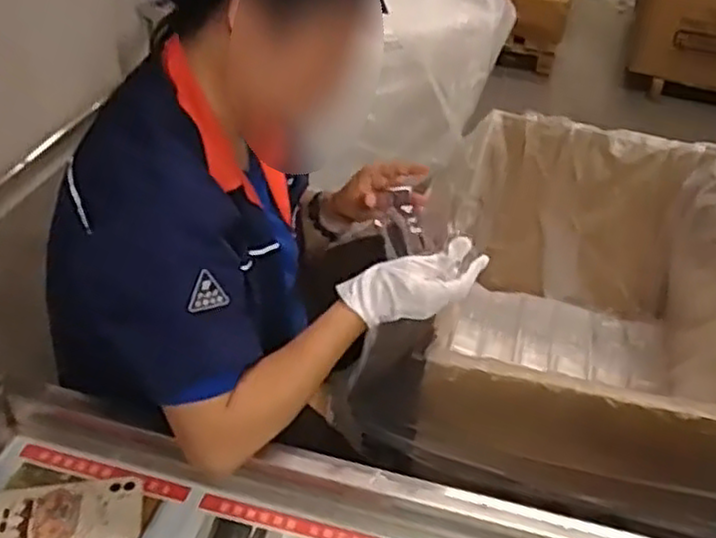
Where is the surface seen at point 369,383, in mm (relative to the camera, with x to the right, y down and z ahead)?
(16, 157, 1008)

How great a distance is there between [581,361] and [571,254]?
0.640 feet

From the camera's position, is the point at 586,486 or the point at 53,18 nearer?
the point at 586,486

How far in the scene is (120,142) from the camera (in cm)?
78.6

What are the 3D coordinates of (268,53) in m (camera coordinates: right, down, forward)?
(-0.091, -0.221, 0.768)

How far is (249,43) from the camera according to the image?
2.447 feet

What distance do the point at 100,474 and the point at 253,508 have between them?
7.06 inches

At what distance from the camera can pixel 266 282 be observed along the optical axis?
88.5 cm

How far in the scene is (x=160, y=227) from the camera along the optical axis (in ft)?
2.405

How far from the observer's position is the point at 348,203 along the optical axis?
89.6cm

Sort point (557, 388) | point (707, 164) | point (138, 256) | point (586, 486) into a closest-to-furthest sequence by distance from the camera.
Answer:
point (138, 256), point (557, 388), point (586, 486), point (707, 164)

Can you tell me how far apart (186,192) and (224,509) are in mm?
341

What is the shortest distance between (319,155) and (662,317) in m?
0.807

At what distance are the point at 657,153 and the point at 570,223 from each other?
0.602 feet

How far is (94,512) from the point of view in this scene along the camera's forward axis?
2.536 ft

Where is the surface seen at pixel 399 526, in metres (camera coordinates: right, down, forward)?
(0.044, 0.273, 0.777)

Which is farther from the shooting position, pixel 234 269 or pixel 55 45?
pixel 55 45

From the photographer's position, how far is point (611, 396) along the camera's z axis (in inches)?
32.11

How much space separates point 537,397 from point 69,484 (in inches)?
20.27

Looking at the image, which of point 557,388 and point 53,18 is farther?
point 53,18

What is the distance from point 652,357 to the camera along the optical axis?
1.321 m

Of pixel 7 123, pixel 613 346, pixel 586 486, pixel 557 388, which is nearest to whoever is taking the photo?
pixel 557 388

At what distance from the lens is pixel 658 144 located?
1.198m
